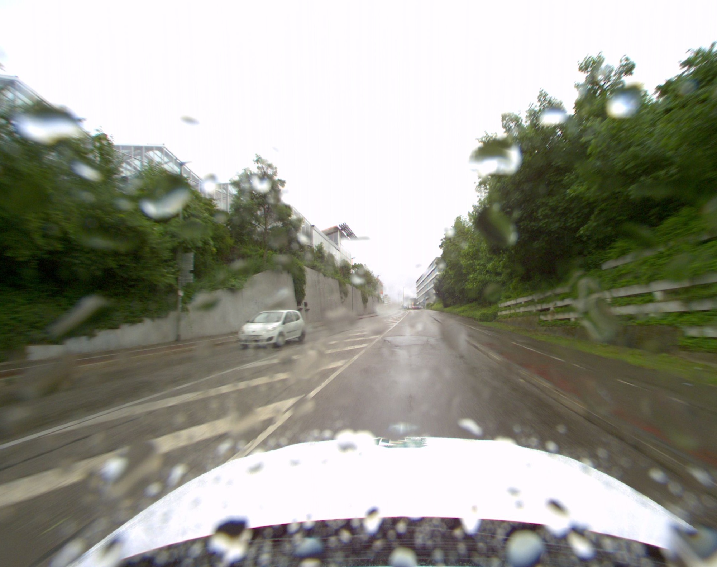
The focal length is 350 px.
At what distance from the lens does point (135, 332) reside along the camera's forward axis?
14.6m

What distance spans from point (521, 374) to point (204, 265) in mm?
18074

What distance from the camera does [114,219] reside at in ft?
42.3

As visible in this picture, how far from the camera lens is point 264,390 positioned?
6.51m

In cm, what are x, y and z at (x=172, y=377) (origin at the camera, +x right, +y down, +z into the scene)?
(-413, 210, 818)

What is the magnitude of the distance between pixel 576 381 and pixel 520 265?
58.5ft

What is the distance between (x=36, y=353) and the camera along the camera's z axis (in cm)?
1121

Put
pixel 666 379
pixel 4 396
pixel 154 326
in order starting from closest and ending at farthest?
pixel 666 379 → pixel 4 396 → pixel 154 326

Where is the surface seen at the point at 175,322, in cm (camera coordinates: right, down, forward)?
(-825, 181, 1680)

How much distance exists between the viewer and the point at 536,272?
19.8m

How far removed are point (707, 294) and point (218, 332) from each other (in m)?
20.1

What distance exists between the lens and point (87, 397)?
655 centimetres

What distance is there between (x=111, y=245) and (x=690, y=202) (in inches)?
710

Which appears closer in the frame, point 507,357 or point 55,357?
point 507,357

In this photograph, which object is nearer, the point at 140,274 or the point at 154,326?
the point at 140,274

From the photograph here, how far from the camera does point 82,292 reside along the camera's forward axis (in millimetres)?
13099

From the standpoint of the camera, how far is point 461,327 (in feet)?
68.7

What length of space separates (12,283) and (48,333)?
1806mm

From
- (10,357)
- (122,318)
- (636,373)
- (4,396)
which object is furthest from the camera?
(122,318)

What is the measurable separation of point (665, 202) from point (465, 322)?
50.6 ft

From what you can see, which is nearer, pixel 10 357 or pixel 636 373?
pixel 636 373

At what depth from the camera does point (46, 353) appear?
37.7ft

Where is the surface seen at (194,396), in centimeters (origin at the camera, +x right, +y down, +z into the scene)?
(-278, 192, 619)
